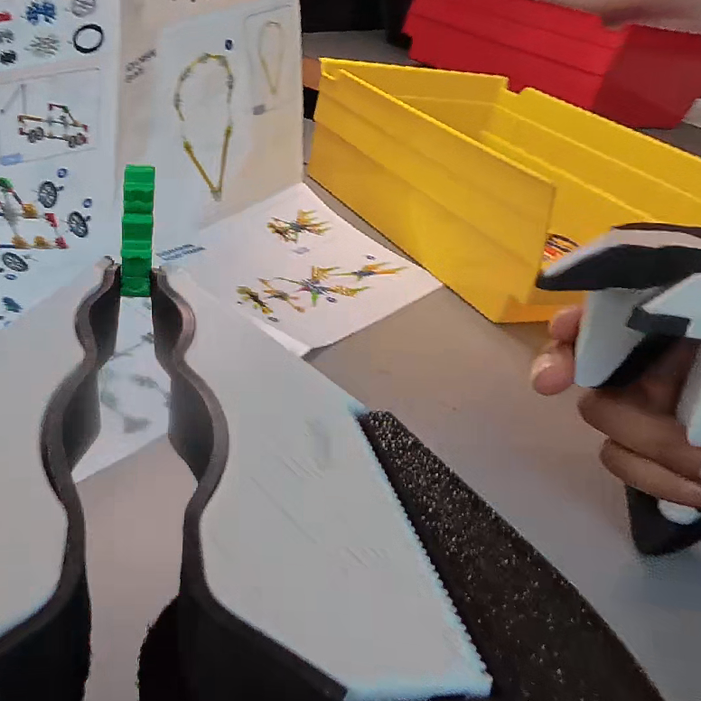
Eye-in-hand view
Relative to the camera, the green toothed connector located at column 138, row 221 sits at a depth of 139 mm.
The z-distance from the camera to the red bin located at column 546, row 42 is 873 mm.
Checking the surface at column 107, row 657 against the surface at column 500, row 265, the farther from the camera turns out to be the surface at column 500, row 265.
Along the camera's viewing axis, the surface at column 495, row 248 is 527 mm out.
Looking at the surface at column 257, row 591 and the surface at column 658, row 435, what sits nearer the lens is the surface at column 257, row 591.
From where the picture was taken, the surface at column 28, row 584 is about 67 mm away.
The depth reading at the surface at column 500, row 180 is 511 mm.
